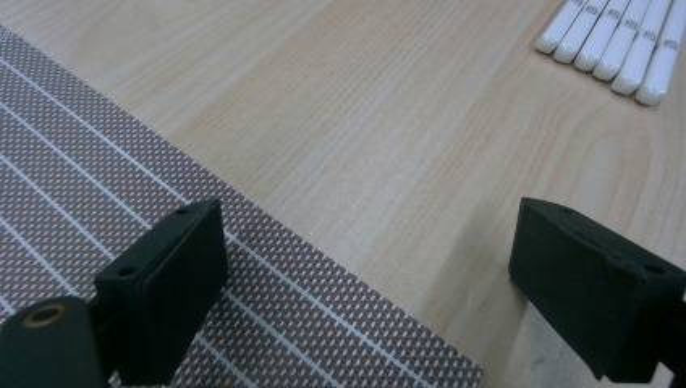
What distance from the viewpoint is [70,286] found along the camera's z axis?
9.8cm

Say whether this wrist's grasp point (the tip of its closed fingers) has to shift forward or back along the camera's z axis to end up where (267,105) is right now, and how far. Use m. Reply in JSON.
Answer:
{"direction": "forward", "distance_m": 0.018}

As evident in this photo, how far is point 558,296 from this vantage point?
74 millimetres

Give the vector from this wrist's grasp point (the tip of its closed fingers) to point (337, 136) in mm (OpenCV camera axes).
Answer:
(-12, -28, 11)

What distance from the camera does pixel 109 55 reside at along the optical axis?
0.475 feet

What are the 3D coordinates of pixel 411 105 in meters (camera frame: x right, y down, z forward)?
(0.026, -0.033, 0.132)

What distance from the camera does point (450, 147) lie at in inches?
4.83

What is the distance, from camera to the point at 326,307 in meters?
0.10

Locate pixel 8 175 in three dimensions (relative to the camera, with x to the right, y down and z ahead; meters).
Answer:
(-0.111, -0.006, 0.116)

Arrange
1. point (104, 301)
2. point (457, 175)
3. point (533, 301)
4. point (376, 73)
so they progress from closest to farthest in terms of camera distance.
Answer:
point (104, 301)
point (533, 301)
point (457, 175)
point (376, 73)

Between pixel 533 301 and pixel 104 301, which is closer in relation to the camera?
pixel 104 301

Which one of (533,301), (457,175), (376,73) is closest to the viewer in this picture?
(533,301)

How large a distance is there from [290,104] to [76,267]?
8.6 cm

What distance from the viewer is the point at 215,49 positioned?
14.7cm

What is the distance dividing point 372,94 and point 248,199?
62 mm

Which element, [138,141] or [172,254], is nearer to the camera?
[172,254]

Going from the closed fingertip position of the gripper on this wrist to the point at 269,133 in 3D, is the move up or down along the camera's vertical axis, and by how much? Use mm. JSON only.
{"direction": "up", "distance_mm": 29}

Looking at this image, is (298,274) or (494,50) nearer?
(298,274)

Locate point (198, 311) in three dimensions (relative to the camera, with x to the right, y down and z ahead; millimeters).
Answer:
(-31, 25, 75)

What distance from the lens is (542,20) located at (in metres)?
0.16

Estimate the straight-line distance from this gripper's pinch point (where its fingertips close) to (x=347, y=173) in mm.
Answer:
17

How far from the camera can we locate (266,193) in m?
0.11

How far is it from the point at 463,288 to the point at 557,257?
3.1 centimetres

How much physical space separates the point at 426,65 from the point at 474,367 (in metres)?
0.11

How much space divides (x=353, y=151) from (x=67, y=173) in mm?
96

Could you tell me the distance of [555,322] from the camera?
0.08 m

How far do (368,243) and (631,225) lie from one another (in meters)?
0.08
